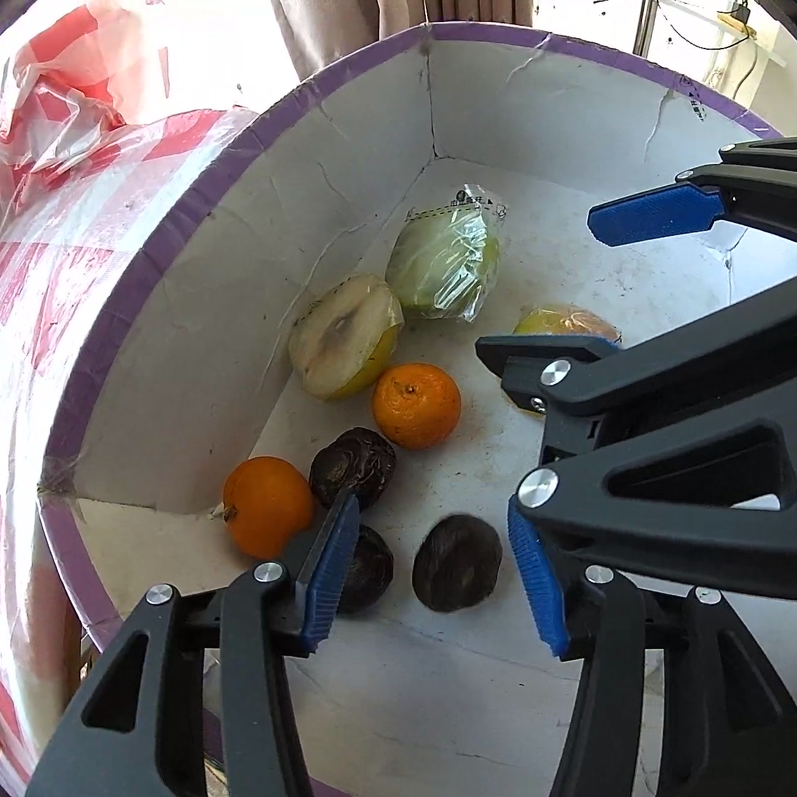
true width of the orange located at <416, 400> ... 3.7 centimetres.
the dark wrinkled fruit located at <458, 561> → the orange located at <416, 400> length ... 6.4 centimetres.
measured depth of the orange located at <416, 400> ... 15.0 centimetres.
